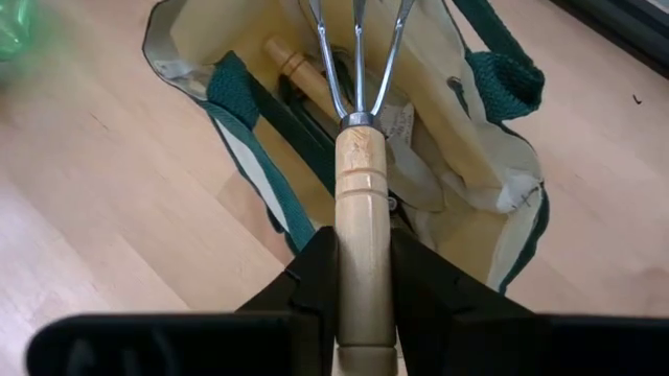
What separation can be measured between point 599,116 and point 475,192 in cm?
10.7

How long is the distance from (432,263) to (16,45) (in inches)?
17.00

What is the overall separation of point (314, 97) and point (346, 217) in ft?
0.531

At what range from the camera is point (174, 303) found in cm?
30.9

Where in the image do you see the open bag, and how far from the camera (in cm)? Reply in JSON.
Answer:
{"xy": [450, 157], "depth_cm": 23.5}

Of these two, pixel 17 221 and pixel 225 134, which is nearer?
pixel 225 134

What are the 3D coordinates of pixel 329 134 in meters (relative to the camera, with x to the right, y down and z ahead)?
(-0.002, -0.042, 0.273)

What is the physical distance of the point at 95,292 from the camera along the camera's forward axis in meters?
0.326

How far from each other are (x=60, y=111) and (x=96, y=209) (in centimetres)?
10.6

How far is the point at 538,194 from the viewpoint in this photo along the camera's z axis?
0.125 metres

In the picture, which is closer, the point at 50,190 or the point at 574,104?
the point at 574,104

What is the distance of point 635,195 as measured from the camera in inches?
9.24

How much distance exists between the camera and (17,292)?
34.5cm

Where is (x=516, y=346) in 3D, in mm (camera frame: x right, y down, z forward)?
(23, 20, 43)

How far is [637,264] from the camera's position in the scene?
235 mm

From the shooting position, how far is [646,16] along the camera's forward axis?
0.221m

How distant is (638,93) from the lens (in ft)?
0.768

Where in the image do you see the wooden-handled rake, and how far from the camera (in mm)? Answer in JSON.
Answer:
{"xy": [361, 198], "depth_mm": 99}

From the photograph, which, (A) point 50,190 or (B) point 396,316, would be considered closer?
(B) point 396,316
